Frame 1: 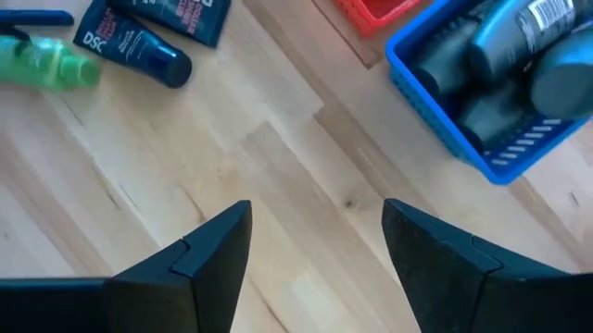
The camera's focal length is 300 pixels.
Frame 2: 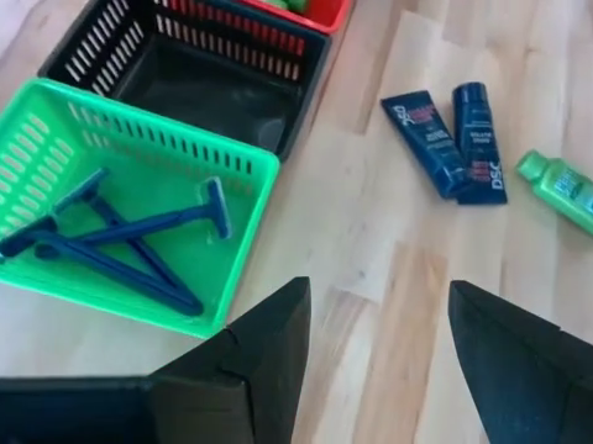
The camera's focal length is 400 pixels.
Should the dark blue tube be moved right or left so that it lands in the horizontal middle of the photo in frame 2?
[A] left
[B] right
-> A
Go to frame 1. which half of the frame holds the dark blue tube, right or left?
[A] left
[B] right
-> A
